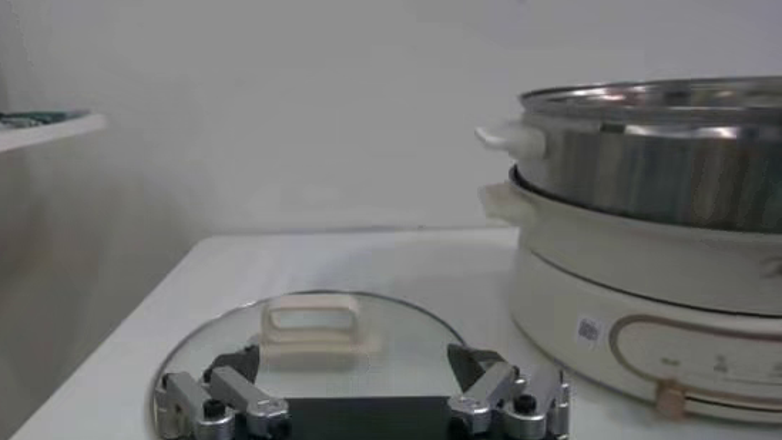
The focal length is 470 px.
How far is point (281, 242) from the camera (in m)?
0.743
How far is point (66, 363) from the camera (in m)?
0.919
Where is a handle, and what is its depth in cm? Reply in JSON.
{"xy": [514, 138], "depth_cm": 38.3}
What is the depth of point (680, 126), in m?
0.283
